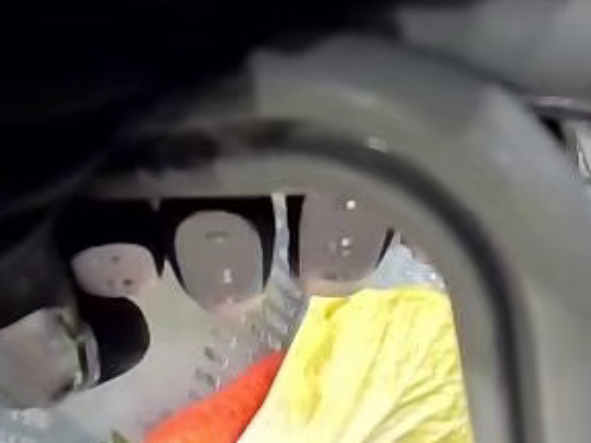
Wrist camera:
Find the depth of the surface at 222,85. Approximately 64 mm.
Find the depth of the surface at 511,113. Approximately 60 mm.
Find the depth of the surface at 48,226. Approximately 72 mm.
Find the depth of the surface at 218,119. Approximately 65 mm.
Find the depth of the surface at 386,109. Approximately 60 mm.
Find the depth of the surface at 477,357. Approximately 66 mm.
